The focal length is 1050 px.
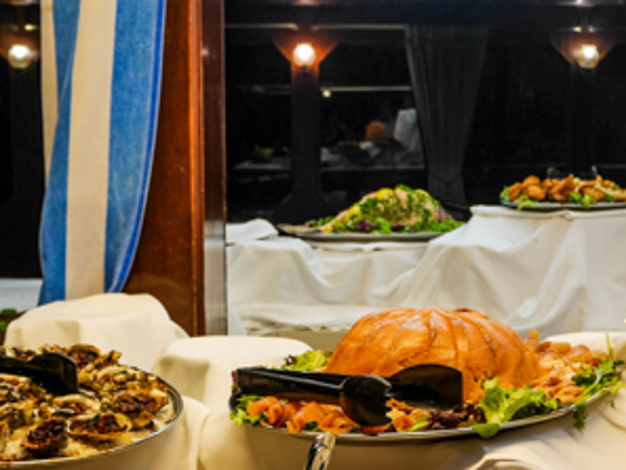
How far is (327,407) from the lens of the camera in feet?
6.85

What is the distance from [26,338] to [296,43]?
466 centimetres

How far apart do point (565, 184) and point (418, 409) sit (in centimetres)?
423

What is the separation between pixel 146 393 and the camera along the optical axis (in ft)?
7.41

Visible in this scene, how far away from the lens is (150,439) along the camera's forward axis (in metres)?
2.07

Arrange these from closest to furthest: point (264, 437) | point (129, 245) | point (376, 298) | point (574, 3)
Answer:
point (264, 437), point (129, 245), point (376, 298), point (574, 3)

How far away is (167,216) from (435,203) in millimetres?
3092

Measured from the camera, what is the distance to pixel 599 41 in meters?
7.24

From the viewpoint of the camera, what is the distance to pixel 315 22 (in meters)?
7.31

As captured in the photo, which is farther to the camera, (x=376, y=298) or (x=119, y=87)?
(x=376, y=298)

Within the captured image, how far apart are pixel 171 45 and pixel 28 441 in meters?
2.01

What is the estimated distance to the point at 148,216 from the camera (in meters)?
3.72

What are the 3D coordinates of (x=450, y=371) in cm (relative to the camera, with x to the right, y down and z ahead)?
(27, 27, 202)

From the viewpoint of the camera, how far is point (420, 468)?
1.96 m

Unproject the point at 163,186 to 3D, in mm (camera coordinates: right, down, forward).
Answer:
(-514, -166, 3691)

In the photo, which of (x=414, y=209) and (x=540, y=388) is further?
(x=414, y=209)

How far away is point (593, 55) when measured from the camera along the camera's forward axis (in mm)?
7232

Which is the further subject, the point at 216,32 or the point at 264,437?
the point at 216,32

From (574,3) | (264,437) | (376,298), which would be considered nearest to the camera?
(264,437)

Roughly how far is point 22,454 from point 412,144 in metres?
5.51

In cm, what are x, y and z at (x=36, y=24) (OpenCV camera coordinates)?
(-188, -144, 743)

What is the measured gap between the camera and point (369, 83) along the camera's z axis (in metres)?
7.25

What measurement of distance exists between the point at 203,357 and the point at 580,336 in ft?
3.31
